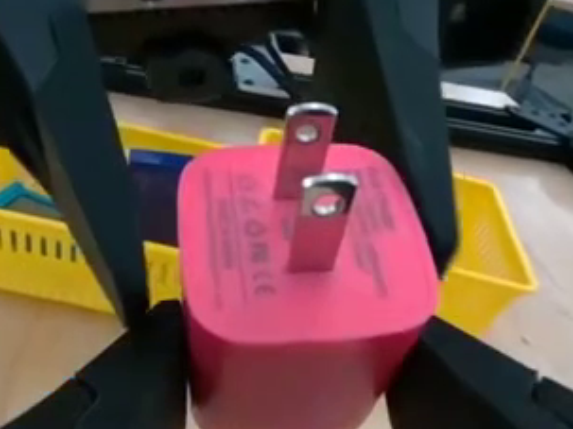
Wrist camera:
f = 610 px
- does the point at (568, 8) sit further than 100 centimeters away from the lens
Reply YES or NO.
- YES
